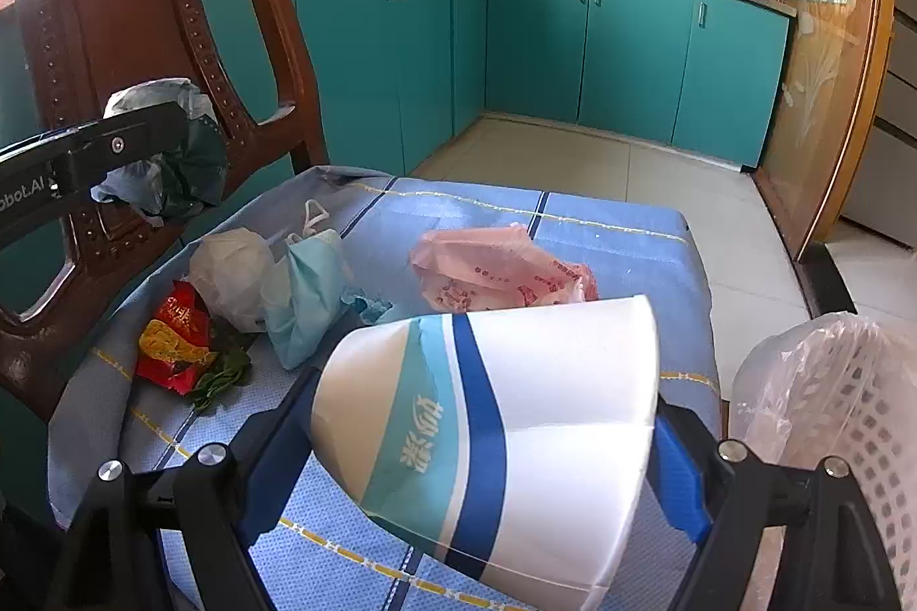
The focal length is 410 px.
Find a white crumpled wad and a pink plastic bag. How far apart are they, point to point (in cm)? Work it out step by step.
White crumpled wad: at (233, 275), depth ≈ 23.1 cm
Pink plastic bag: at (494, 275), depth ≈ 24.0 cm
Gap across the image ≈ 16.9 cm
Depth gap = 24.0 − 23.1 = 0.9 cm
Straight-line distance = √(gap across the image² + depth gap²) = √(16.9² + 0.9²) = 16.9 cm
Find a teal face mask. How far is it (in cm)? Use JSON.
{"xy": [308, 287], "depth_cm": 22.9}
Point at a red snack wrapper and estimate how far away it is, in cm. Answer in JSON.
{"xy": [172, 338], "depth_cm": 22.9}
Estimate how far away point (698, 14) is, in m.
1.209
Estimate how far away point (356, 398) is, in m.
0.100
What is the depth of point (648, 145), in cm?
163.4
